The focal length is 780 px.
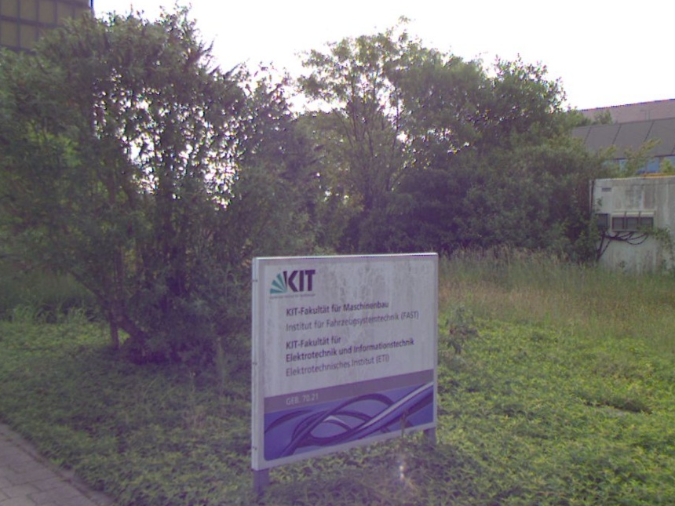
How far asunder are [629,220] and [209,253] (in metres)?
13.3

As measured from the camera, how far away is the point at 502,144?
870 inches

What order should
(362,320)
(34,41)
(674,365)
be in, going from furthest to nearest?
(674,365) → (34,41) → (362,320)

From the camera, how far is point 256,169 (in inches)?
257

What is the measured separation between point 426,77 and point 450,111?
1142mm

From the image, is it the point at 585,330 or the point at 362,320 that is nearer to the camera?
the point at 362,320

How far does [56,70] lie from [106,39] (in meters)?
0.43

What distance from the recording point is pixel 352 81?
2033cm

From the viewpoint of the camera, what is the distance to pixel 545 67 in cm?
2427

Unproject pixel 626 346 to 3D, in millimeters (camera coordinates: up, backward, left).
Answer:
(-982, -8709, -3157)

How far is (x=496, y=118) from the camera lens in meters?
22.9

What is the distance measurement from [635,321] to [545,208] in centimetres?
863

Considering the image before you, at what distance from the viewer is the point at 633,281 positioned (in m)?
15.5

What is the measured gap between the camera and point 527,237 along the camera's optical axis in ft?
58.0

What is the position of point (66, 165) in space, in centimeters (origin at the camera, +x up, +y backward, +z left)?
(67, -609, 216)

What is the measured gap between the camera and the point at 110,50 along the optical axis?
5850mm

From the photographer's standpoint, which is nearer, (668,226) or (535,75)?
(668,226)

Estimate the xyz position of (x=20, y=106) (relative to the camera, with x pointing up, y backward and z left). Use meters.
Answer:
(1.07, -5.75, 2.40)

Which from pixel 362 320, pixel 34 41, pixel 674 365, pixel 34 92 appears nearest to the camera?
pixel 362 320

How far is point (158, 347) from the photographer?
6.35m

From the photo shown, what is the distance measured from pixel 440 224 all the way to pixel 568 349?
1169 cm

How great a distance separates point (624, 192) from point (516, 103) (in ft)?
19.8

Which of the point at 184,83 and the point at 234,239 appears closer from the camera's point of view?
the point at 184,83
